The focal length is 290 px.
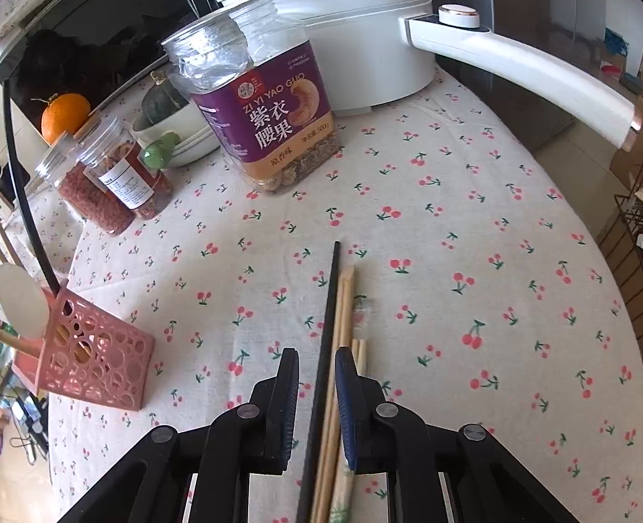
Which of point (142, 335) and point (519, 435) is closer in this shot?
point (519, 435)

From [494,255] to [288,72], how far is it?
0.628ft

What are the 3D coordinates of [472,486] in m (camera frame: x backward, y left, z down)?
(-0.046, -0.037, 0.053)

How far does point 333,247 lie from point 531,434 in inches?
7.12

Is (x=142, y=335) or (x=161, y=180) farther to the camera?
(x=161, y=180)

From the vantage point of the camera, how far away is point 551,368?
12.0 centimetres

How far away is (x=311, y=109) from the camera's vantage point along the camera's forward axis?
0.682ft

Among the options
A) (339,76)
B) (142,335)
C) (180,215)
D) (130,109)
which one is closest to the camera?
(142,335)

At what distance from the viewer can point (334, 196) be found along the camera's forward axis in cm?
22.8

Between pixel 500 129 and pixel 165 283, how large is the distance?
0.356 metres

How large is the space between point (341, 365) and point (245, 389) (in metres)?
0.094

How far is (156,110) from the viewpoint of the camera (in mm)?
259

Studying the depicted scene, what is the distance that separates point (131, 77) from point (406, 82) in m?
0.433

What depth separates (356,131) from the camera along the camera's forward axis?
10.45 inches

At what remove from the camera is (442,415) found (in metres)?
0.129

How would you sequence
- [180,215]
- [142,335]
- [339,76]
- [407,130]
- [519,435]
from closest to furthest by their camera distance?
[519,435], [142,335], [339,76], [407,130], [180,215]

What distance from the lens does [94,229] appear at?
325 mm

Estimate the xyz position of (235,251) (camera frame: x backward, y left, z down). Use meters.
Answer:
(-0.226, 0.070, -0.009)

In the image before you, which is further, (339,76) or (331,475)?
(339,76)

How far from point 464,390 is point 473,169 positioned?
0.174 metres

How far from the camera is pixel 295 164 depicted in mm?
233

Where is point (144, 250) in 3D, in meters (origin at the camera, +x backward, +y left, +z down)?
(-0.262, 0.187, -0.015)

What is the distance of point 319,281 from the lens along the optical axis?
19.3 cm
